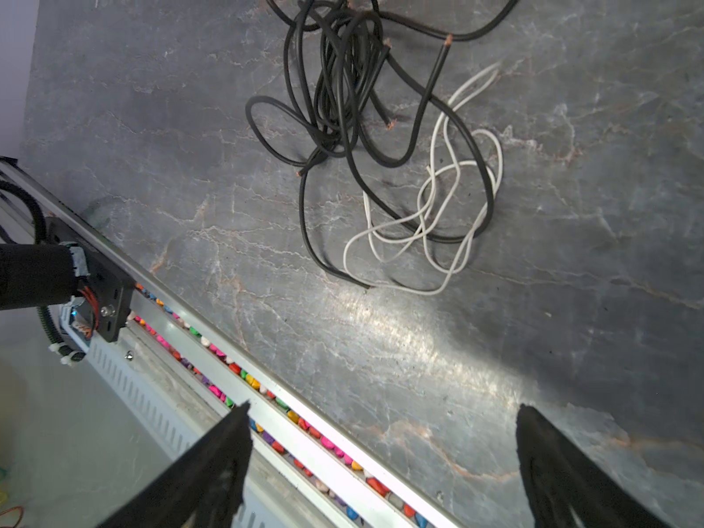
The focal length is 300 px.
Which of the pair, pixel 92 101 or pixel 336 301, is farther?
pixel 92 101

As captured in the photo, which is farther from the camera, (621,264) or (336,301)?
(336,301)

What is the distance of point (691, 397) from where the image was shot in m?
0.114

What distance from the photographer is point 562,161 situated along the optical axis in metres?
0.135

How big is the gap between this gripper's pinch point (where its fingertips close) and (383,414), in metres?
0.104

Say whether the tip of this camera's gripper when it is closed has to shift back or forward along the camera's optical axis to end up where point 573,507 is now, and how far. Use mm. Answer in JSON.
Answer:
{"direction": "back", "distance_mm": 31}

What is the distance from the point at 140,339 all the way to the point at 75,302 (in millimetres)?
100

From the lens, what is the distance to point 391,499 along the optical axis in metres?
0.195

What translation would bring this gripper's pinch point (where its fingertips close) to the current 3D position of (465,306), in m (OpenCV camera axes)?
(0.055, -0.025, 0.066)

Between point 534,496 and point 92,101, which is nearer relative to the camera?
point 534,496

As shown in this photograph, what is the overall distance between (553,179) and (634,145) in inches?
1.35

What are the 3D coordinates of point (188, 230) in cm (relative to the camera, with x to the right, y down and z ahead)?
(-14.7, -2.9, 28.7)

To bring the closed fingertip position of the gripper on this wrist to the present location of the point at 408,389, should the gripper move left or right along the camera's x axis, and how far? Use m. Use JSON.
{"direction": "right", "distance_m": 0.026}

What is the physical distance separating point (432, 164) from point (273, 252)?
134mm

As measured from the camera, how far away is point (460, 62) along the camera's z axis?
0.520 ft

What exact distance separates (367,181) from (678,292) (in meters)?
0.164

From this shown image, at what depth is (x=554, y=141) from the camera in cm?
13.6

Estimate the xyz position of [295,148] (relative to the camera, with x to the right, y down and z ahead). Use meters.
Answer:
(-0.040, -0.079, 0.220)

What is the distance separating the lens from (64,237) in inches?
15.64

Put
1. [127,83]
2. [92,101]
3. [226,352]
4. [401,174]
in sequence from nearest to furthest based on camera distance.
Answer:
1. [401,174]
2. [226,352]
3. [127,83]
4. [92,101]

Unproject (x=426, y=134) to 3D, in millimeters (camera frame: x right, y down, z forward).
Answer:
(45, -72, 170)

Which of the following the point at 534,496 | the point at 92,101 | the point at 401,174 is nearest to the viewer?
the point at 534,496

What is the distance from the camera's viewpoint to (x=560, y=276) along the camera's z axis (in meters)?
0.137

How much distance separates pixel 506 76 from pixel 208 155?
0.240 metres

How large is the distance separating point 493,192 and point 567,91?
0.057 metres

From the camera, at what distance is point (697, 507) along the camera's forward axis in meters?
0.115

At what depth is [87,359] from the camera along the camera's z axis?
38.3 cm
